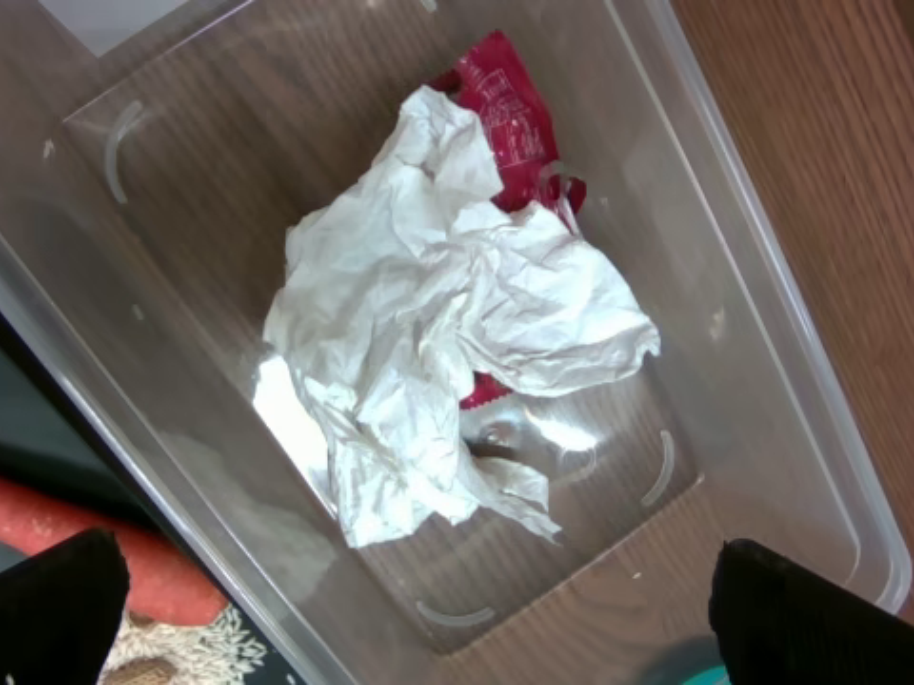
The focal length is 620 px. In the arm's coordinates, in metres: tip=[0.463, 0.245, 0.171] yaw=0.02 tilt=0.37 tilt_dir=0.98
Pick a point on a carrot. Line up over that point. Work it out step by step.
Carrot: pixel (27, 520)
Spot straight below the gripper: (340, 378)
Offset right in the image ≈ -0.115 m
Offset up in the image ≈ -0.054 m
Image right, in the arm's axes = (cos(yaw), sin(yaw)) = (cos(0.02), sin(0.02)) = (1.000, 0.020)
Image up, in the arm's axes = (-sin(yaw), cos(yaw)) = (-0.020, 1.000)
Move = offset right × image right + offset up × image up = -0.115 × (1.000, 0.020) + (-0.054) × (-0.020, 1.000) = (-0.114, -0.056) m
Target = tip + move = (0.463, 0.245) + (-0.114, -0.056) = (0.349, 0.189) m
Distance to move = √((-0.114)² + (-0.056)²) = 0.127 m
Lined up already (within 0.02 m)? 0.127 ≥ 0.02, so no
